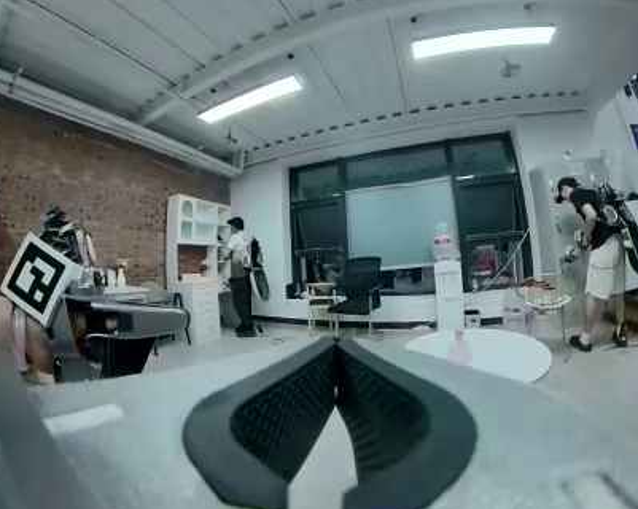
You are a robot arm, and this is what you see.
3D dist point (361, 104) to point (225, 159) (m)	2.71
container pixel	(462, 347)
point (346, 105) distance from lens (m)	2.70
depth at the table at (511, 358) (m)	0.70
